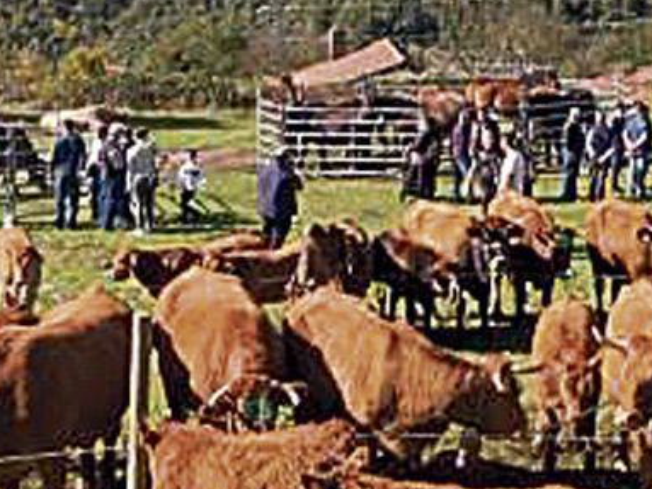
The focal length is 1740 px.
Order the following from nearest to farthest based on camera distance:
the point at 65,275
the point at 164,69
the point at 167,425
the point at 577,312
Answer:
1. the point at 167,425
2. the point at 577,312
3. the point at 65,275
4. the point at 164,69

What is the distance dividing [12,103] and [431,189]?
26947mm

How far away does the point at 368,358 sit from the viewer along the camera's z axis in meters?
11.0

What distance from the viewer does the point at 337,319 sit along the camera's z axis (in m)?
11.5

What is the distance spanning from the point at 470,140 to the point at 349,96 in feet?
25.1

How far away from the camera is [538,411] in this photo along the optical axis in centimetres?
1130

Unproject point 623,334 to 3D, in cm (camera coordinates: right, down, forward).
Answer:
(189, 58, 1103)

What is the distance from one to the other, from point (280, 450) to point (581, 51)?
66415 millimetres

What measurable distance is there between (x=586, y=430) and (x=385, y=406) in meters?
1.24

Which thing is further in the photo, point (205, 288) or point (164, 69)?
point (164, 69)

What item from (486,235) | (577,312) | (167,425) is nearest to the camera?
(167,425)

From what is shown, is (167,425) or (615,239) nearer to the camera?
(167,425)

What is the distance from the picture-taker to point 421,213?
682 inches

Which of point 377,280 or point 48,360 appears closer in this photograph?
point 48,360

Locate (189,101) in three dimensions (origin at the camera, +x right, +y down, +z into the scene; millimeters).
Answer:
(-3869, -4120, 50735)

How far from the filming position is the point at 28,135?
31.2 metres

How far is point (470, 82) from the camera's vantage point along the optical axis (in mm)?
39206

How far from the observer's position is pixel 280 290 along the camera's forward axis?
52.0ft

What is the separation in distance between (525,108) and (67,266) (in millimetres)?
11989

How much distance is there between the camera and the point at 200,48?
57.1m

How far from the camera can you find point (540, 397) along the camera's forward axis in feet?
36.3

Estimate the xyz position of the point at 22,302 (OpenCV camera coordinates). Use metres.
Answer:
(-2.75, 0.51, 16.58)

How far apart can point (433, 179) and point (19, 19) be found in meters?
55.5
